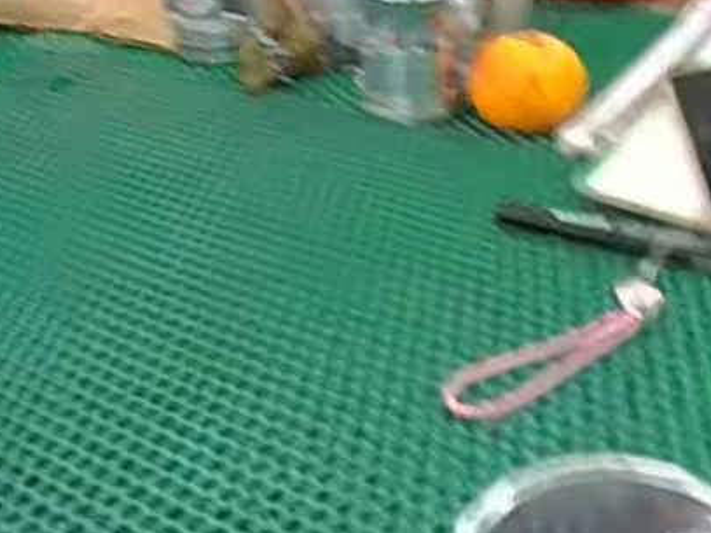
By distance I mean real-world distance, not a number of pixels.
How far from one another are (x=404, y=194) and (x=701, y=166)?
17.6cm

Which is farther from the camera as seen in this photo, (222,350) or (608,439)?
(222,350)

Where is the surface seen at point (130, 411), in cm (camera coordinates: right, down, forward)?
(-10.9, 7.0, 54.1)

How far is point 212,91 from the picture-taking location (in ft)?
2.833

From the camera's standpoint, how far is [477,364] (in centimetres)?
53.8

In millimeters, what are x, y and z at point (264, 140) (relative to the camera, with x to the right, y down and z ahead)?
(-65, -89, 797)

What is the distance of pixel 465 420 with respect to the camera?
51.1cm

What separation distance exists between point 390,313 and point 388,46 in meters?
0.260

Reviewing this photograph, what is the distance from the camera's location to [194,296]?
639 mm

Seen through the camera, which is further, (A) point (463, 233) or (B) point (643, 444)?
(A) point (463, 233)

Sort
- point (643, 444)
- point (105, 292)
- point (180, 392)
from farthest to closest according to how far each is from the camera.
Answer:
point (105, 292) → point (180, 392) → point (643, 444)

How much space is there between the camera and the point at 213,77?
886mm

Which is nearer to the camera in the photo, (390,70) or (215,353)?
(215,353)

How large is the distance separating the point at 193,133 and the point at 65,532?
1.325 ft

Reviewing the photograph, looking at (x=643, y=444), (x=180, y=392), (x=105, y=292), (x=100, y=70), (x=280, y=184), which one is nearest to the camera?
(x=643, y=444)

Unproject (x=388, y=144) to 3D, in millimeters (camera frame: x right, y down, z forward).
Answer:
(23, -83, 768)

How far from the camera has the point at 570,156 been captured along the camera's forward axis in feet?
2.266

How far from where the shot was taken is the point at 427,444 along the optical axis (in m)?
0.501

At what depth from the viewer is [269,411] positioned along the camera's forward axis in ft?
1.748

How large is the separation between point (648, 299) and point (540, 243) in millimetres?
76

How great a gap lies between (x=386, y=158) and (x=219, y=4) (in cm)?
23.0

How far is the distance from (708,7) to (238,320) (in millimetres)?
451

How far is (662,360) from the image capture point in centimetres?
53.5
